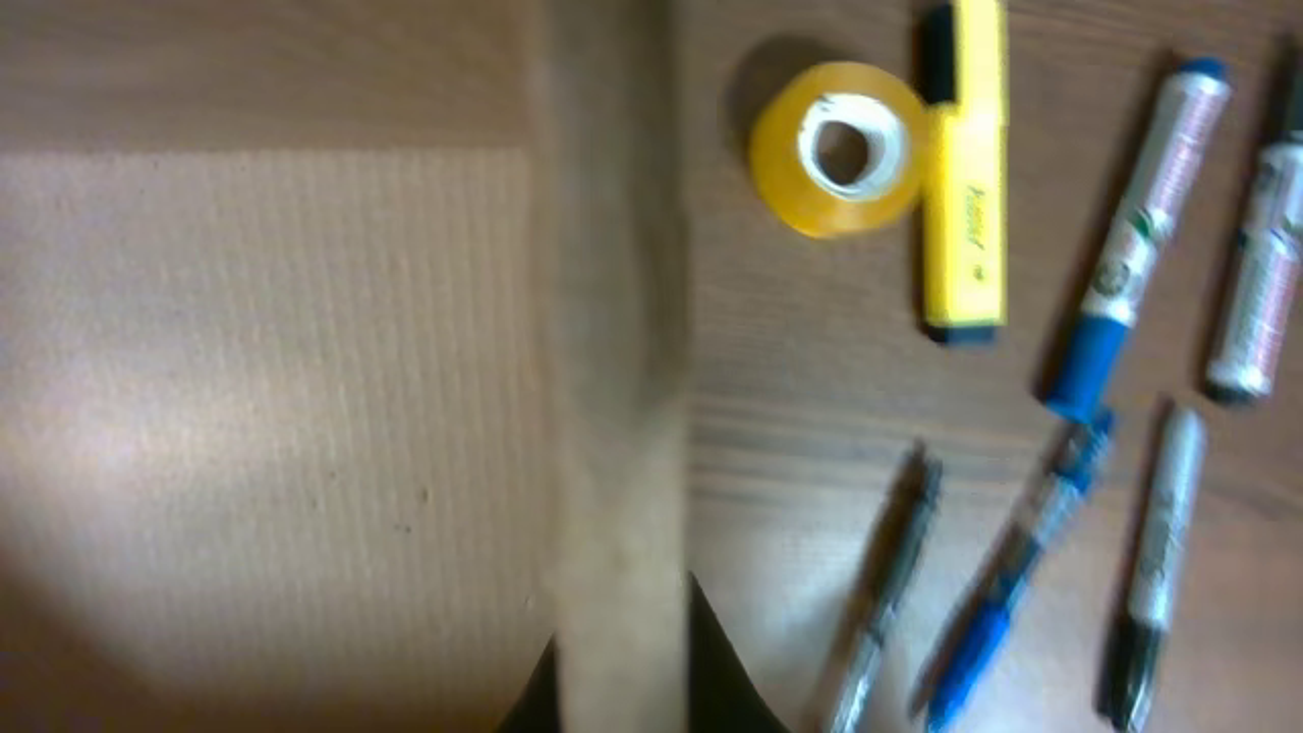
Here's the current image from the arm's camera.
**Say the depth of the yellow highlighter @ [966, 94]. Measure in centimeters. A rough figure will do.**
22 cm.

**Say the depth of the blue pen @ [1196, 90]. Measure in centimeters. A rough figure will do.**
24 cm.

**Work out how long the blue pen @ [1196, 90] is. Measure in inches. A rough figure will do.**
6 in.

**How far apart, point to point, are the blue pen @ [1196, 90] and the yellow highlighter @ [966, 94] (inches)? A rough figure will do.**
4 in.

